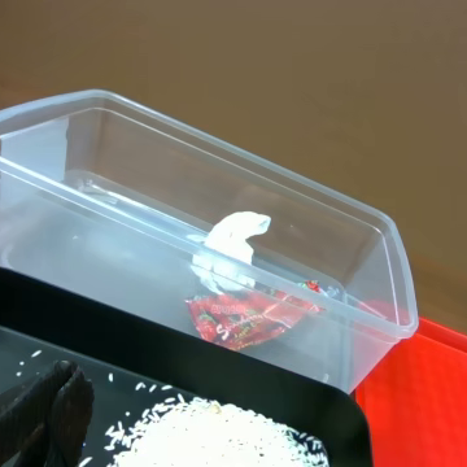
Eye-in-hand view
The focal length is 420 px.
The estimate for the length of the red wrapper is 3 inches.
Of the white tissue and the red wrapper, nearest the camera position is the red wrapper.
